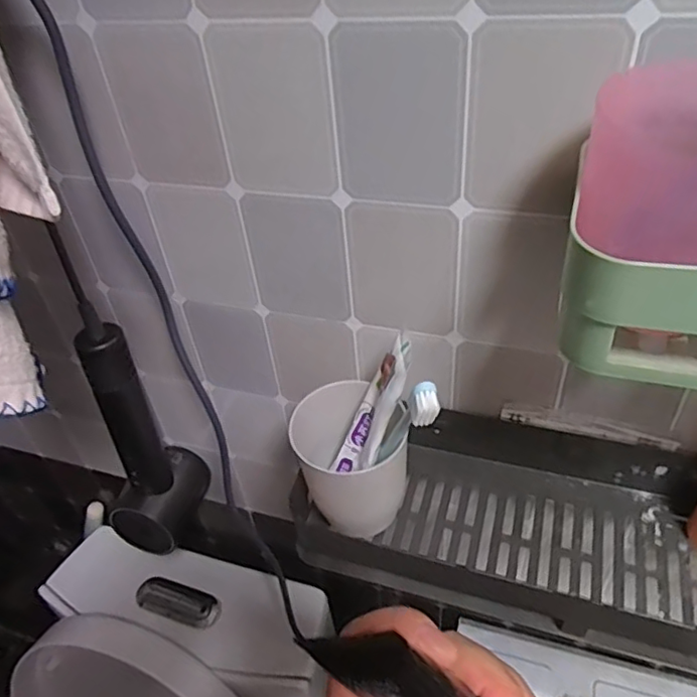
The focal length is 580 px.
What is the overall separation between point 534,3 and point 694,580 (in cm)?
37.3

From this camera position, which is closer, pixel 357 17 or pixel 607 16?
pixel 607 16

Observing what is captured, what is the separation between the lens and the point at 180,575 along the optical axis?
0.742 meters

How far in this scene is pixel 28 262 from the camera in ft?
1.711

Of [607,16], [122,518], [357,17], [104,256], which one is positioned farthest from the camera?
[122,518]

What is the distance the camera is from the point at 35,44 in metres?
0.355

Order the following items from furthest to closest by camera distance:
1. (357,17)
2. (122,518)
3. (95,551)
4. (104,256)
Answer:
1. (95,551)
2. (122,518)
3. (104,256)
4. (357,17)

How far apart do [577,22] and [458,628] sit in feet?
1.991

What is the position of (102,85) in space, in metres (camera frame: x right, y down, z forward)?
(-0.156, -0.167, 0.371)

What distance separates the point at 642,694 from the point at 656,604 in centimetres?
28.2

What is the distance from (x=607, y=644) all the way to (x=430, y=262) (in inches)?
19.75

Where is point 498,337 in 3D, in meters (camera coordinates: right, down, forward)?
(0.102, -0.007, 0.397)

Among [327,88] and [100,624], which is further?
[100,624]

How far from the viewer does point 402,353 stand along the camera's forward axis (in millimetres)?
368

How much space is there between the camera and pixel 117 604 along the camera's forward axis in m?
0.737

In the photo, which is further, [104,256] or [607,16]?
[104,256]

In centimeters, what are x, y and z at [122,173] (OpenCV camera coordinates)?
(-15.8, -12.2, 40.9)

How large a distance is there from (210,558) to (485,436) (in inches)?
17.57

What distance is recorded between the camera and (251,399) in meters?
0.693

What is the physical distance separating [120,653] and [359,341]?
0.439 metres

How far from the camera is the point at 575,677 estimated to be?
60.6 centimetres

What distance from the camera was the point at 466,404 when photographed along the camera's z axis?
17.64 inches

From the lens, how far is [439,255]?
0.372 m
